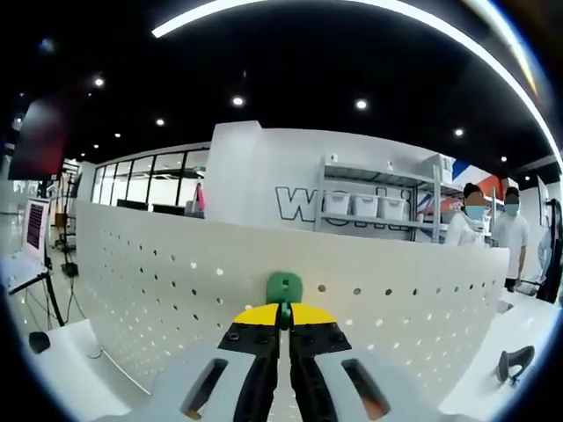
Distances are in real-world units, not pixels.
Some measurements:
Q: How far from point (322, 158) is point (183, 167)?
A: 9.6 ft
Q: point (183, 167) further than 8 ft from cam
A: Yes
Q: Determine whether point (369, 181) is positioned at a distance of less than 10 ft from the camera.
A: Yes
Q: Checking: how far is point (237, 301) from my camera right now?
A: 0.4 ft
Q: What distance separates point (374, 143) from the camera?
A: 8.0 ft
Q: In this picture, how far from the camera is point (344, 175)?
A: 7.3 ft
